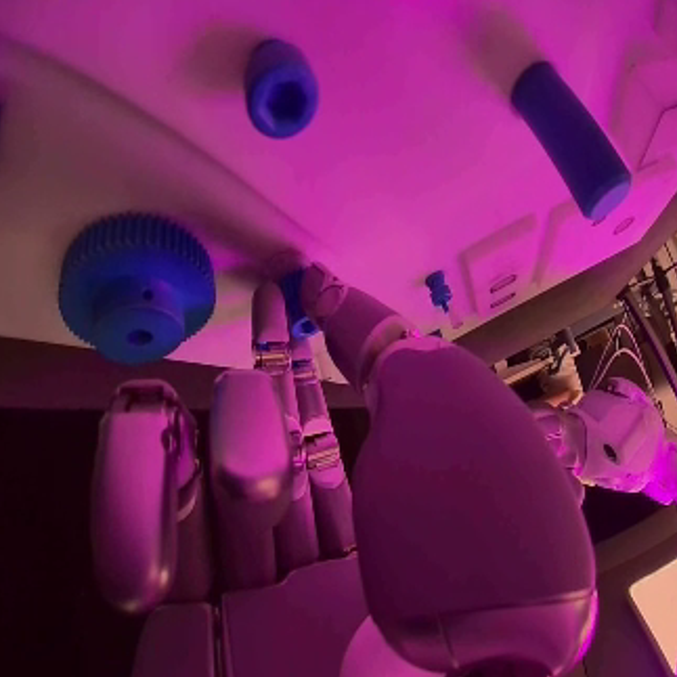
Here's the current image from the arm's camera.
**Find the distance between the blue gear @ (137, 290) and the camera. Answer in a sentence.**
By my estimate, the blue gear @ (137, 290) is 7.9 cm from the camera.

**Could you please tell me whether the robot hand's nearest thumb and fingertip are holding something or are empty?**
They are holding a small blue part.

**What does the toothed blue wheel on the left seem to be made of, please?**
It seems to be made of plastic.

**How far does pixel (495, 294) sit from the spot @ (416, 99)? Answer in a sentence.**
Going straight from the spot @ (416, 99) to pixel (495, 294) covers 17.6 cm.

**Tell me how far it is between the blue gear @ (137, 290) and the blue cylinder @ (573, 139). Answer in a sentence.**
Going straight from the blue gear @ (137, 290) to the blue cylinder @ (573, 139) covers 12.8 cm.

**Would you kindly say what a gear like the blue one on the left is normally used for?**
Transmitting rotary motion in a machine

